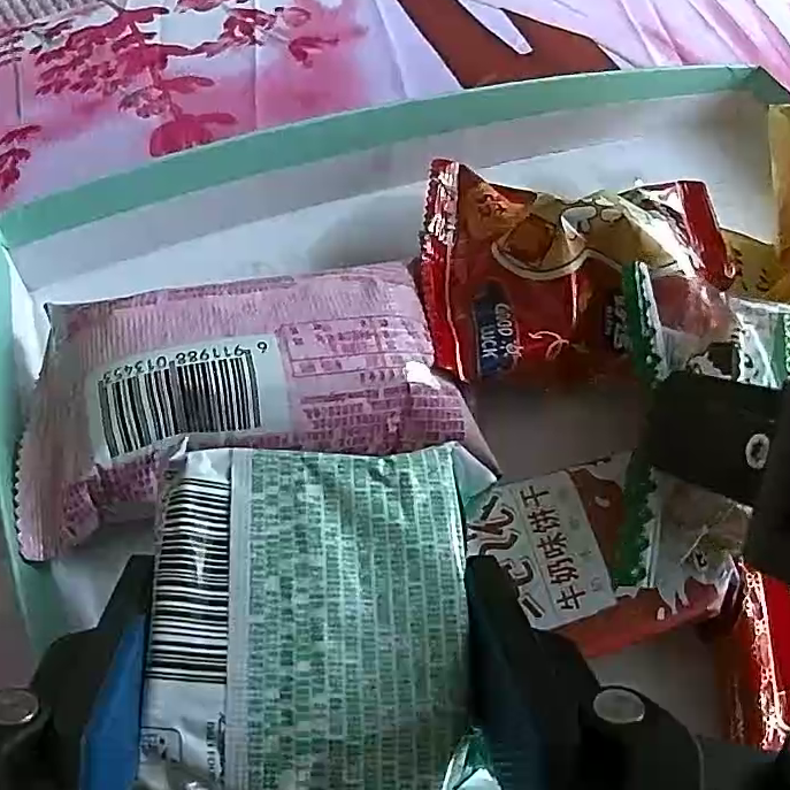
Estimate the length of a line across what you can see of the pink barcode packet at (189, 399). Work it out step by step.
Physical size ≈ 8.9 cm
Edges: (23, 437), (431, 346)
Size in the image = √((431 − 23)² + (437 − 346)²) = 418 px
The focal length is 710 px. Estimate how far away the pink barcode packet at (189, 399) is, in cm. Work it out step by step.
Distance from the camera = focal length × physical size ÷ size in the image = 710 × 8.9 ÷ 418 = 15.1 cm
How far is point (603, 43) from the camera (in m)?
0.27
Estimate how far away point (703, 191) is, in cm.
17.2
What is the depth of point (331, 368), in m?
0.14
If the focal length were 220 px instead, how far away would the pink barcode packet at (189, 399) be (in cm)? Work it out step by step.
Distance from the camera = focal length × physical size ÷ size in the image = 220 × 8.9 ÷ 418 = 4.7 cm
